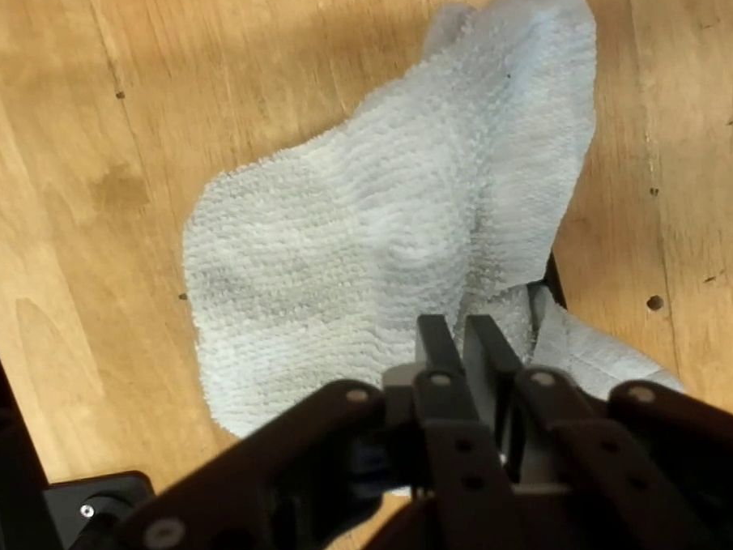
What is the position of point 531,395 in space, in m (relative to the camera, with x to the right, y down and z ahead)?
(0.034, 0.025, 0.122)

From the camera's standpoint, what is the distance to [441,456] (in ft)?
0.312

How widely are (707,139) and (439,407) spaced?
31.0cm

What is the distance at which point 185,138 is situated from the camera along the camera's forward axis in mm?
372

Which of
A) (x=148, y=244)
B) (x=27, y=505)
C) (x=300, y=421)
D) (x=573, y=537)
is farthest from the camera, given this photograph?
(x=27, y=505)

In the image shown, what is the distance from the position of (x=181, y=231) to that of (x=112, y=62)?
11.2 centimetres

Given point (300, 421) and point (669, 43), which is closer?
point (300, 421)

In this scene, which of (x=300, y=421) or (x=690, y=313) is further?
(x=690, y=313)

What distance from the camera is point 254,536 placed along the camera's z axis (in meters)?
0.085

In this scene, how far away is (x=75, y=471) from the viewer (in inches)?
17.45

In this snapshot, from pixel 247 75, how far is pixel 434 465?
12.47 inches

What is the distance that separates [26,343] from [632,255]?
41.3 cm

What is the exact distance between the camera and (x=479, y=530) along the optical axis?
77mm

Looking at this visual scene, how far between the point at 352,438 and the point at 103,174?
33.3cm

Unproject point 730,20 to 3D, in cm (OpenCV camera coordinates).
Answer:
(19.8, -13.9, 33.0)

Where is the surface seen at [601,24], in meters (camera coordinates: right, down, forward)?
(0.131, -0.140, 0.335)

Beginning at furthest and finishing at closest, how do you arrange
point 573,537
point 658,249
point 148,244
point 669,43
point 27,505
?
point 27,505 → point 148,244 → point 658,249 → point 669,43 → point 573,537

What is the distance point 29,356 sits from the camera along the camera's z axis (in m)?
0.422

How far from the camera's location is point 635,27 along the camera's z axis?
0.334 m

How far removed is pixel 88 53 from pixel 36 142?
70mm

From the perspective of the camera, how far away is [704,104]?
34.2 cm

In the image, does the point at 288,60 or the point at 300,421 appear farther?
the point at 288,60

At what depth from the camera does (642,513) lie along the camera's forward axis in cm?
8.2
